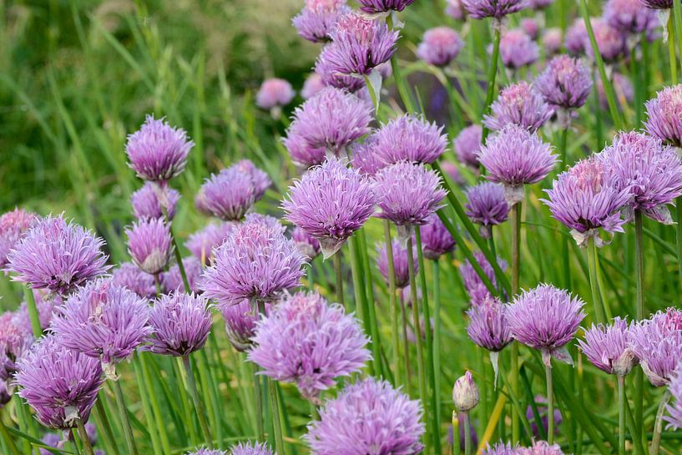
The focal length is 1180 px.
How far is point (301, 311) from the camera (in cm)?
39.6
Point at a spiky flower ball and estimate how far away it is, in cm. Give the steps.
Pixel: (309, 344)
Endpoints: (253, 339), (368, 351)
Apparent size = sqrt((368 - 253)^2 + (351 - 339)^2) = 116 px
Actual size ≈ 3.9 cm
Distance = focal length * actual size / apparent size = 1180 * 3.9 / 116 = 39.7 cm
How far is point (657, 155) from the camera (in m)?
0.481
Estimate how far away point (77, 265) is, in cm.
50.1
